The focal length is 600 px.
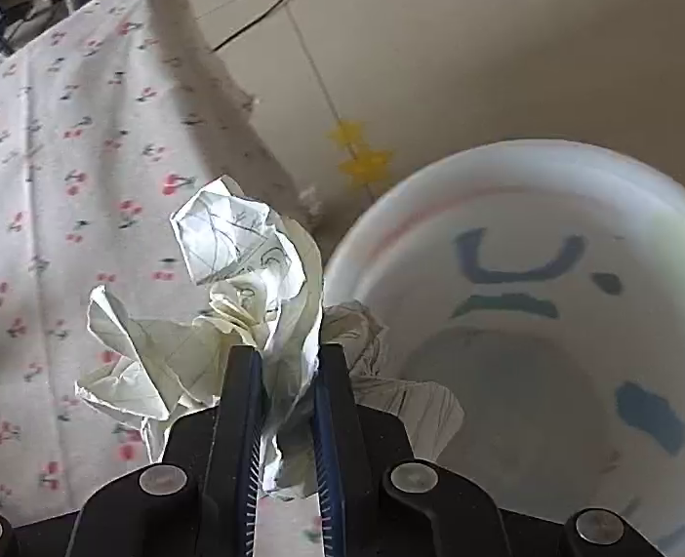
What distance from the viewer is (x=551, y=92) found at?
60.1 centimetres

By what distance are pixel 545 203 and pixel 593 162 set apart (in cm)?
3.6

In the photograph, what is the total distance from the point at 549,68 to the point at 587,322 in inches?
15.28

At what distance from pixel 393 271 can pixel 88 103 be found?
0.21 m

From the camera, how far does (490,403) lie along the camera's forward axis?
14.00 inches

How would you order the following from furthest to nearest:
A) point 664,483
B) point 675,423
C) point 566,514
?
point 566,514 → point 675,423 → point 664,483

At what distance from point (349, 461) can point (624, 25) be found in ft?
2.27

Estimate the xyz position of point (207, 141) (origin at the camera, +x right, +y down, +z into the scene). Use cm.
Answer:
(-7.0, -7.0, 30.0)

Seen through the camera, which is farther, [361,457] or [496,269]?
[496,269]

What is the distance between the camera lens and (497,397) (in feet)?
1.17

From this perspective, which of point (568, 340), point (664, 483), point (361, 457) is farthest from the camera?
point (568, 340)

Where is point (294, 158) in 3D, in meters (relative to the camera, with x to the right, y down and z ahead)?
(-0.054, -0.136, 0.672)

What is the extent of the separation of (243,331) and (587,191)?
7.35 inches

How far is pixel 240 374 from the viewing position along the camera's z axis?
4.20 inches

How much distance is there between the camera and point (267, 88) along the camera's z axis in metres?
0.73

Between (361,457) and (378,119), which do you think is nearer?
(361,457)

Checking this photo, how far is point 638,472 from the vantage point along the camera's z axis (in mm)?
284

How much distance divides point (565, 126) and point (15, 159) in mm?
512

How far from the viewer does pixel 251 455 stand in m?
0.09

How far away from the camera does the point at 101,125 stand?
319 mm

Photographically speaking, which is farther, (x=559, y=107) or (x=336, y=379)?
(x=559, y=107)

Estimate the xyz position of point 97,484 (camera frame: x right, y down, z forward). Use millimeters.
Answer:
(-100, 89, 227)

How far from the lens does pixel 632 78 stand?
57.6 cm
